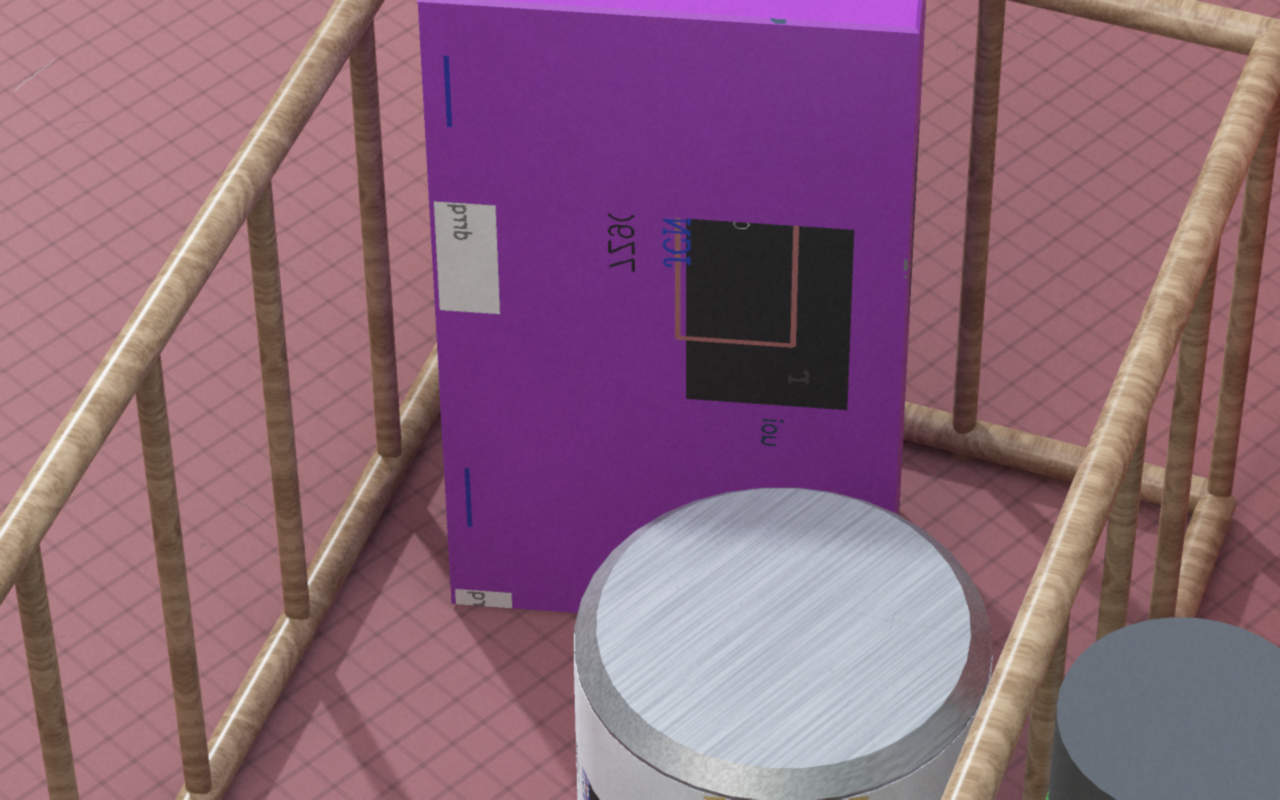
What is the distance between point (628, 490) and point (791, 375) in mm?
49

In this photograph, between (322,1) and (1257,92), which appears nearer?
(1257,92)

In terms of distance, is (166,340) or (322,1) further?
(322,1)

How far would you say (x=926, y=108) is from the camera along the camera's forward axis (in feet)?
3.362

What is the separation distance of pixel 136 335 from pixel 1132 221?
0.992ft

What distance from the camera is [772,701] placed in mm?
751

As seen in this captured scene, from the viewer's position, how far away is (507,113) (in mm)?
814

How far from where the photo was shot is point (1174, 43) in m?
1.041

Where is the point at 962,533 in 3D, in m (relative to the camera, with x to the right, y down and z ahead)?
(0.069, 0.029, 0.928)

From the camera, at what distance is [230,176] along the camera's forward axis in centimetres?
80.4

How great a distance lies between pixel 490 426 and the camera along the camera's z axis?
2.869 feet

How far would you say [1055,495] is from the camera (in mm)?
936

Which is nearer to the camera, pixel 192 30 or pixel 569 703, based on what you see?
pixel 569 703

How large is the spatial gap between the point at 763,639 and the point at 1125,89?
30.7 centimetres

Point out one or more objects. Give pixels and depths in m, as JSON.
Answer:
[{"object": "box", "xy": [662, 265], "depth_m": 0.838}]

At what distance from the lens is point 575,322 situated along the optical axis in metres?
0.851

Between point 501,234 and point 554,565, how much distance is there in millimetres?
94

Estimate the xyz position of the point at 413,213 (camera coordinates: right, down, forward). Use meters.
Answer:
(-0.052, -0.043, 1.000)
